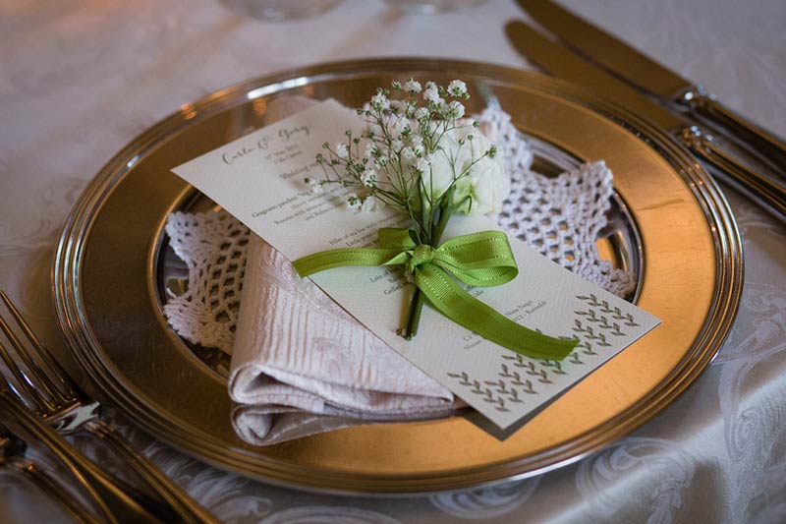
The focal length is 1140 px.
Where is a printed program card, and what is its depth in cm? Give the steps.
Location: (385, 293)
Endpoints: (212, 151), (589, 372)
Span in the image = sqrt((589 - 212)^2 + (372 - 151)^2) = 437 px
Real span ≈ 19.0 cm
Depth = focal length * real span / span in the image = 1140 * 19.0 / 437 = 49.6 cm
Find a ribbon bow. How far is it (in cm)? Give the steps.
Location: (444, 290)
Endpoints: (299, 259), (576, 341)
Span in the image = sqrt((576 - 299)^2 + (341 - 259)^2) = 289 px
Real span ≈ 12.5 cm
Depth = focal length * real span / span in the image = 1140 * 12.5 / 289 = 49.3 cm
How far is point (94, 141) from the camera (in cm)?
61.9
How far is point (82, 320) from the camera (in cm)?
48.6
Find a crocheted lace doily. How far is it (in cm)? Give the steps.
Location: (522, 215)
Endpoints: (168, 294), (608, 200)
Span in the image = sqrt((608 - 168)^2 + (294 - 200)^2) = 450 px
Real span ≈ 21.2 cm
Depth = focal length * real span / span in the image = 1140 * 21.2 / 450 = 53.7 cm
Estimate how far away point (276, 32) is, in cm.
69.8
